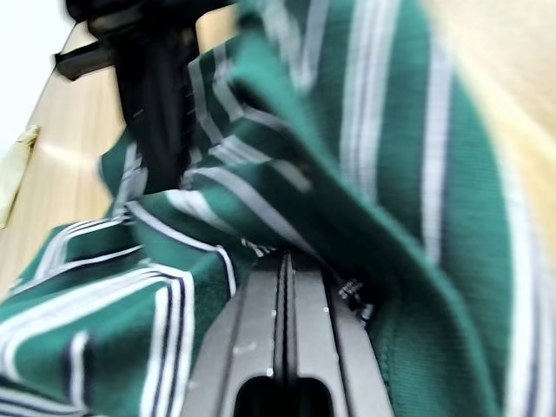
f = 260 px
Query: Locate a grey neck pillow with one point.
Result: no grey neck pillow in view
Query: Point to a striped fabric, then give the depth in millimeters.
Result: 381,174, 72 millimeters
